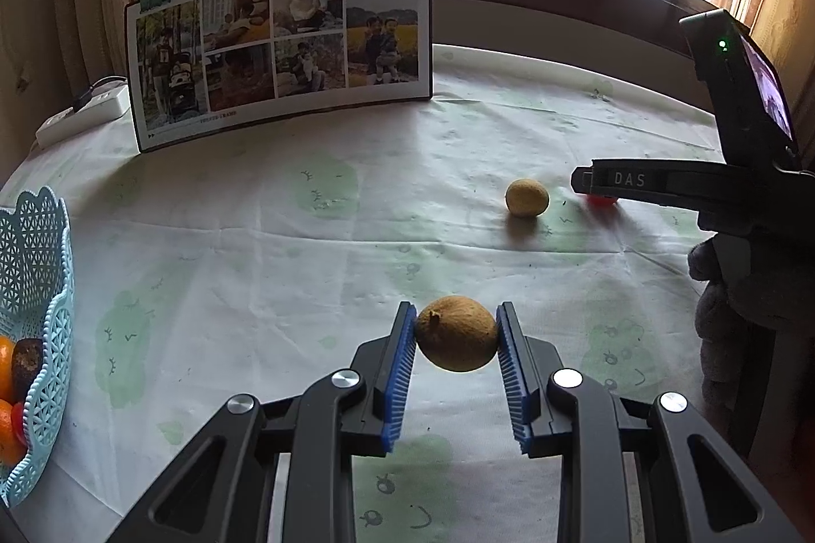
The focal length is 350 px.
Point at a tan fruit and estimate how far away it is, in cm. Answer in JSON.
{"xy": [455, 331], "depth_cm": 10.7}
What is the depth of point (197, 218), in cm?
18.2
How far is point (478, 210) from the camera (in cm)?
22.1
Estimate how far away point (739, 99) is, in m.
0.10
